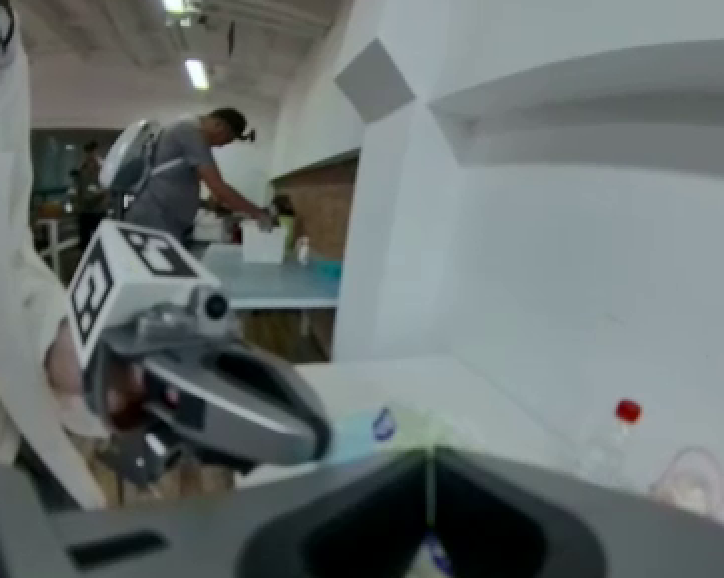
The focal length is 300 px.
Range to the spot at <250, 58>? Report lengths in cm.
373.6

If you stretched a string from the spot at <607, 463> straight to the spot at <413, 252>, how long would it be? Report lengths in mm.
721

